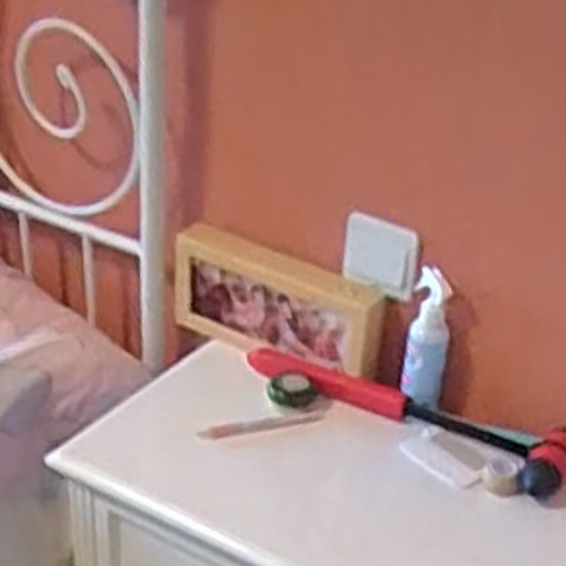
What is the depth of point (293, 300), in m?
1.253
